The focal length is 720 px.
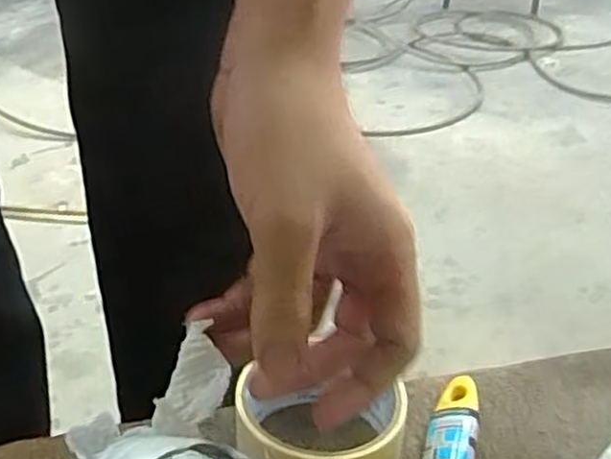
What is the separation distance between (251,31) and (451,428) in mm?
225

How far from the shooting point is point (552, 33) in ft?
7.053

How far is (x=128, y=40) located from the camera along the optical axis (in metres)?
0.457

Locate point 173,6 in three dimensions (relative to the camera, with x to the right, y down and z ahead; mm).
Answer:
(-80, -131, 445)

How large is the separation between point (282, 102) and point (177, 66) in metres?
0.203

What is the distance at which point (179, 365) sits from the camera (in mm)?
302

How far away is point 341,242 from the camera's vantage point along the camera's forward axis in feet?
0.948

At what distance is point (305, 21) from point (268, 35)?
15 mm

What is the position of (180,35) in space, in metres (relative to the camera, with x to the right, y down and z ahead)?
(-0.076, -0.115, 0.448)

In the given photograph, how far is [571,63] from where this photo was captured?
208.8 centimetres

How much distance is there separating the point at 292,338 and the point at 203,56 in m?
0.231

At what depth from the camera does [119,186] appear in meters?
0.475

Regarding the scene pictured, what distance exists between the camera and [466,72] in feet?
6.303

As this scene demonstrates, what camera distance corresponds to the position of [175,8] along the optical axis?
17.49 inches

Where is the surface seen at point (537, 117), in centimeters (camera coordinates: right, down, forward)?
(52.7, -24.8, 172.3)

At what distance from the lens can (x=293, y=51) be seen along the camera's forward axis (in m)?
0.281
